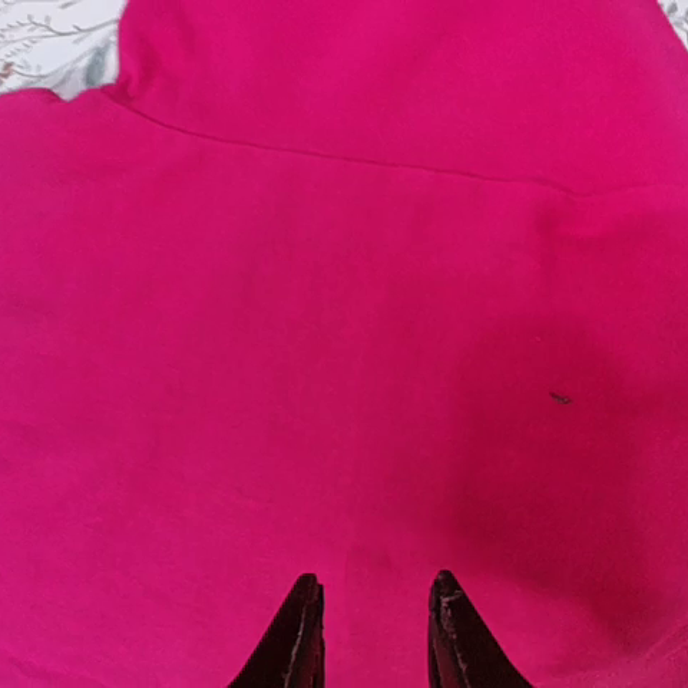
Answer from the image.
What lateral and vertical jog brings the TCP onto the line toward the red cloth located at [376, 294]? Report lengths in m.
0.001 right, 0.047 up
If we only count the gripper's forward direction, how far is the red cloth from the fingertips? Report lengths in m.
0.049
